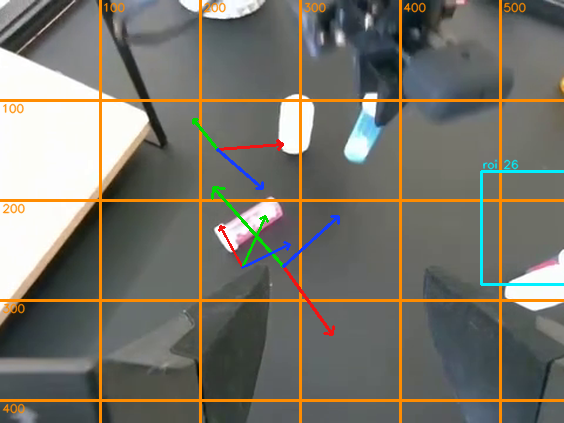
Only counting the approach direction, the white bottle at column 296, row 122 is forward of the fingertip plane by twenty-eight centimetres.
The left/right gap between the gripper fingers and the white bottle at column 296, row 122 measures three centimetres left.
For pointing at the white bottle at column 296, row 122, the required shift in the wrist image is up.
